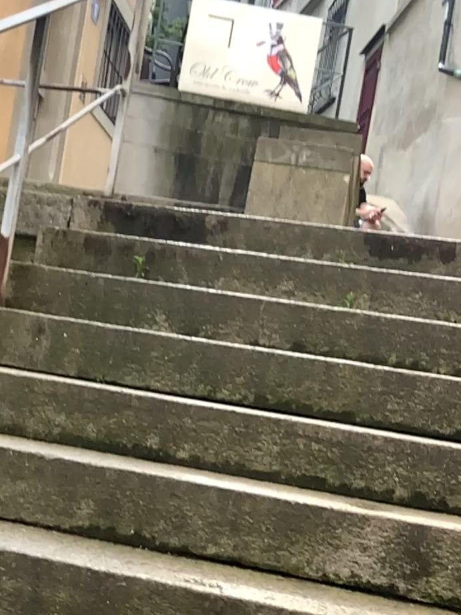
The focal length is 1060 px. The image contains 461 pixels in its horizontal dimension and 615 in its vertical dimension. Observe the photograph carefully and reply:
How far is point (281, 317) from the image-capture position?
3.27m

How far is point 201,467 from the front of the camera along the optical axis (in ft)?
8.44

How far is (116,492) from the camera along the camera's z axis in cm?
234

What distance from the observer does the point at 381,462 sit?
2.56m

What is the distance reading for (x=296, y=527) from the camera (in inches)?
89.1

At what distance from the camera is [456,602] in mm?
2138

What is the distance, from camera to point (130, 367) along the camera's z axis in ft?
9.71

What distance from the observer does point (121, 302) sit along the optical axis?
3.32 metres

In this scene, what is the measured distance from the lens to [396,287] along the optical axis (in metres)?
3.51
